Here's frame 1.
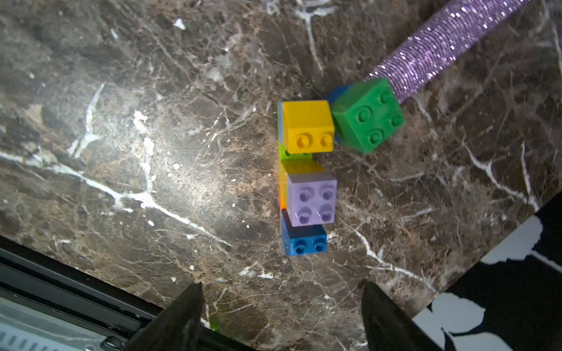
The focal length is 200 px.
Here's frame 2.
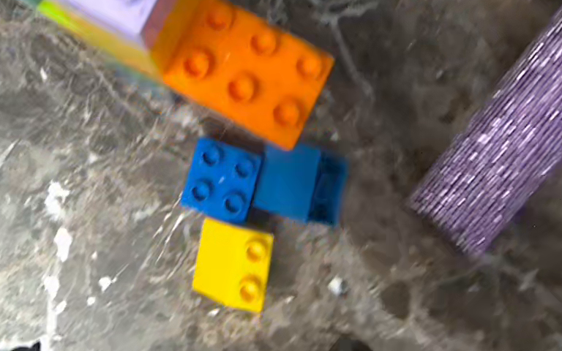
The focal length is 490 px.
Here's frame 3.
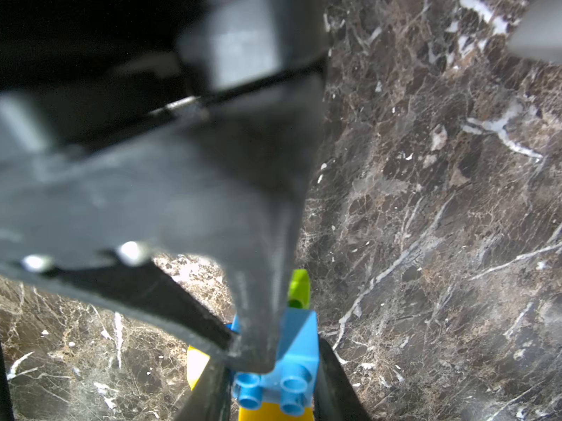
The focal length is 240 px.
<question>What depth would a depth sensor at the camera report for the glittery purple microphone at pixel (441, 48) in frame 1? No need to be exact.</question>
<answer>roughly 155mm</answer>
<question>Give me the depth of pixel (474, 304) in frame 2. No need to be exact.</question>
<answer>roughly 279mm</answer>
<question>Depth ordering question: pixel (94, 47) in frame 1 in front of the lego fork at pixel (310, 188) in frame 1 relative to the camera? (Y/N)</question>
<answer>N</answer>
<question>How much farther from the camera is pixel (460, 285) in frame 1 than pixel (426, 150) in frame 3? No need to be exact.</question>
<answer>164mm</answer>
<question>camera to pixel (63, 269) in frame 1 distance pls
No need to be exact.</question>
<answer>roughly 214mm</answer>
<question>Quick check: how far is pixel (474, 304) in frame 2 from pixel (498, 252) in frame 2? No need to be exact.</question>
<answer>roughly 26mm</answer>
